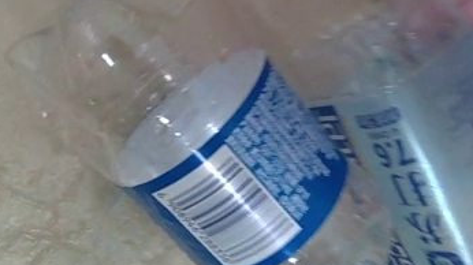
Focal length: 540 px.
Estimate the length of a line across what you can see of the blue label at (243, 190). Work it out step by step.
True span ≈ 5.0 cm
Endpoints: (182, 246), (317, 125)
Apparent span = √((317 − 182)² + (246 − 125)²) = 181 px
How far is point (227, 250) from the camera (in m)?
0.140
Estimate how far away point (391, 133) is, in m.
0.170
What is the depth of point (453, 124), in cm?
17.3
